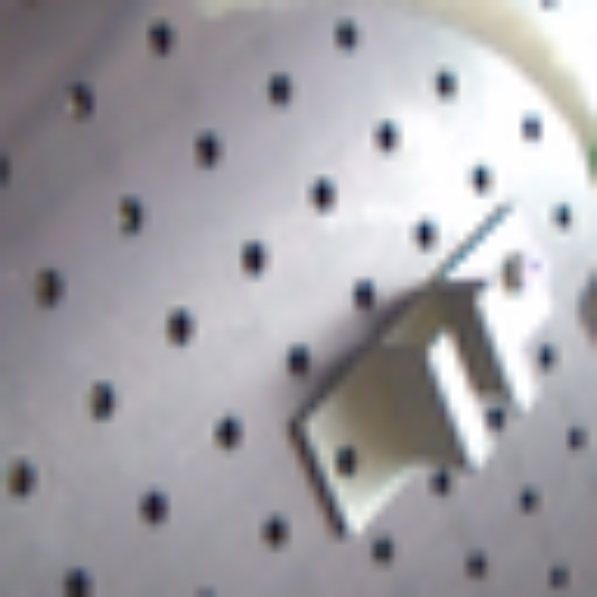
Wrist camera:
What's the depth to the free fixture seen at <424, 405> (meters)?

about 0.260 meters

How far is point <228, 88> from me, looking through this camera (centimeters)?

about 25.1 centimeters

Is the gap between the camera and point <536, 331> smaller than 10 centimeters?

no

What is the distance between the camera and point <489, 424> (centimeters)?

about 29.7 centimeters

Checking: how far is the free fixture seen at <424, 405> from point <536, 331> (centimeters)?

about 6.0 centimeters

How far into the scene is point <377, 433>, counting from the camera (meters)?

about 0.270 meters

